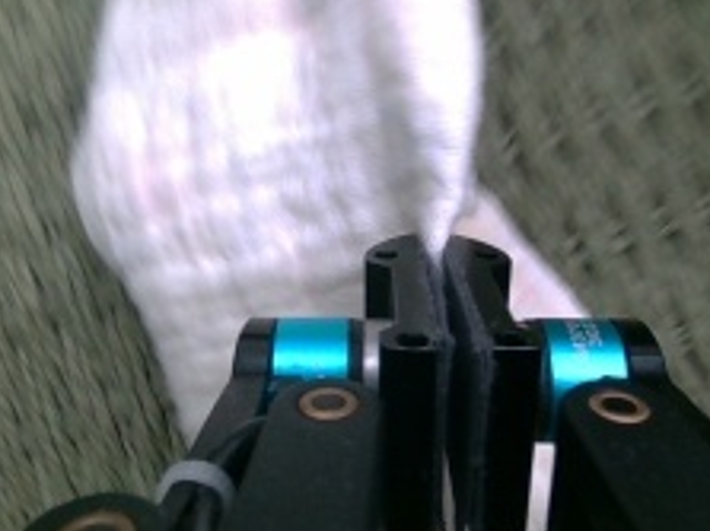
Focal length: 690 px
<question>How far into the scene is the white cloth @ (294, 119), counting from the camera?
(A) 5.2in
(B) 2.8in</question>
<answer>A</answer>
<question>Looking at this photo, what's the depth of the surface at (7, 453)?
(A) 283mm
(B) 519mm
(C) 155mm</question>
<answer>C</answer>
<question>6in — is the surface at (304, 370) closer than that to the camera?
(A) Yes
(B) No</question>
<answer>A</answer>
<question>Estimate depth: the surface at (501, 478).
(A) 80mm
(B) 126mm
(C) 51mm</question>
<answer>A</answer>
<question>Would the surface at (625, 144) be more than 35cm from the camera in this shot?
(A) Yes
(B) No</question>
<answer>B</answer>
